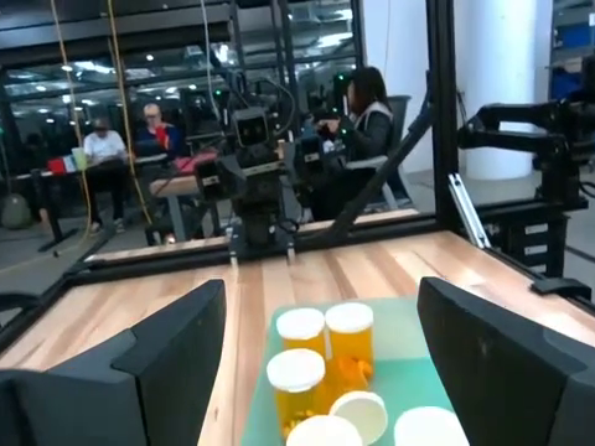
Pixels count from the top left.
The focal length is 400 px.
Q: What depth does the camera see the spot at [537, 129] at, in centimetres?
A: The depth is 89.2 centimetres.
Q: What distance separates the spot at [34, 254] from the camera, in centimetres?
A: The camera is 358.1 centimetres from the spot at [34, 254].
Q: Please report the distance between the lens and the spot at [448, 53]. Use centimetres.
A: The depth is 71.0 centimetres.
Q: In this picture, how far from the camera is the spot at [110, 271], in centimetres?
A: It's roughly 76.0 centimetres from the lens.
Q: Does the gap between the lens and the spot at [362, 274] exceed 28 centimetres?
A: yes
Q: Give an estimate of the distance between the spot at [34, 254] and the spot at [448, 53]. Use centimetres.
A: About 396.3 centimetres, straight-line.
